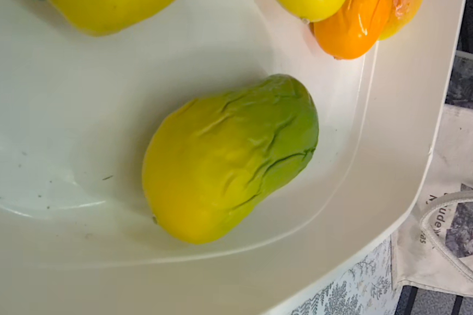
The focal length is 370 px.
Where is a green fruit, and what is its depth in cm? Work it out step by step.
Location: (232, 146)
Endpoints: (188, 103), (266, 197)
Apparent size = √((266 − 188)² + (197 − 103)²) = 122 px
Actual size ≈ 5.3 cm
Distance from the camera = focal length × actual size / apparent size = 370 × 5.3 / 122 = 16.1 cm
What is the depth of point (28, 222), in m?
0.140
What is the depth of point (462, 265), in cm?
50.5
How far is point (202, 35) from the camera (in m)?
0.190
